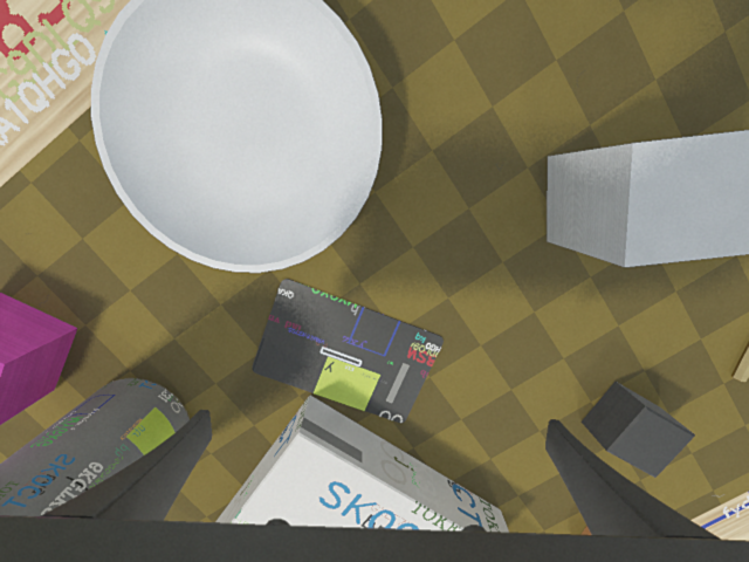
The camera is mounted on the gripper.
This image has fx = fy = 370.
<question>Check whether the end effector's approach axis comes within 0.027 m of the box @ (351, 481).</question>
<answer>No</answer>
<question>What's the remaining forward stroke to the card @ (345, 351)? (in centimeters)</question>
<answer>7.0 cm</answer>
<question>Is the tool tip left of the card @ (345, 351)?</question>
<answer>No</answer>
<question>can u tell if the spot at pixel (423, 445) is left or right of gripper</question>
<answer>Right</answer>
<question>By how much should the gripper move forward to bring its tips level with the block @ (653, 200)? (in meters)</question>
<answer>0.017 m</answer>
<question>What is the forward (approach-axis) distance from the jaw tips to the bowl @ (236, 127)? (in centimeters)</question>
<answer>6.4 cm</answer>
